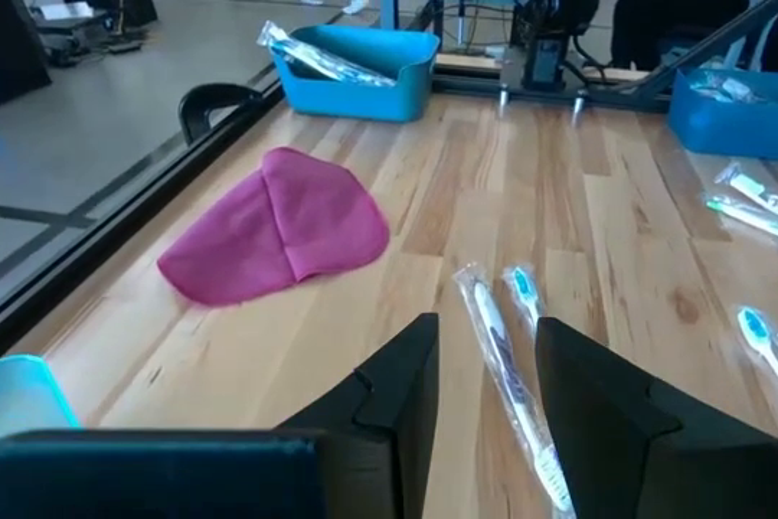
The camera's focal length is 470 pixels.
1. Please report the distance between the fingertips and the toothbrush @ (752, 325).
About 12.2 in
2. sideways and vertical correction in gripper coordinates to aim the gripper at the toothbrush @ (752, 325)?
Right: 8.3 in, down: 4.0 in
